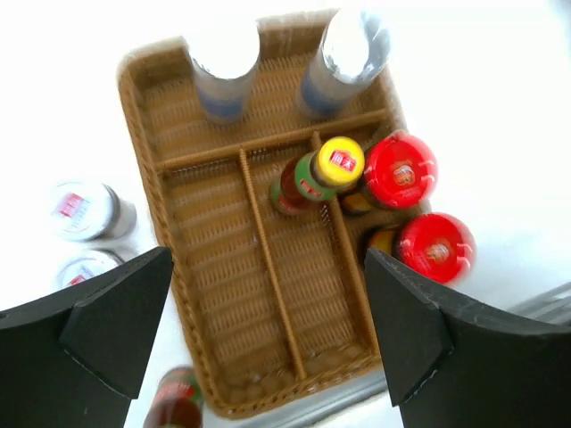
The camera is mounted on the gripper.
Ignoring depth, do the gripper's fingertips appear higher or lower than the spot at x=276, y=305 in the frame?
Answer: Higher.
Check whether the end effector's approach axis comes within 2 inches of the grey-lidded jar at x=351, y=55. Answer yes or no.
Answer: No.
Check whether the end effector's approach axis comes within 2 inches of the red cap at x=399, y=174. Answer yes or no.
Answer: No.
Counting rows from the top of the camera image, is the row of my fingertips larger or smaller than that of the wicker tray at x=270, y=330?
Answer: Smaller.
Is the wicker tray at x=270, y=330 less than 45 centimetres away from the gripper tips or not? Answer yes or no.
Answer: Yes.
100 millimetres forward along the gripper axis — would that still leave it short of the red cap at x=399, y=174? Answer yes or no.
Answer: Yes.
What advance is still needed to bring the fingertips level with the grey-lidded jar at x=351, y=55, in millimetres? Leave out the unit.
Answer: 219
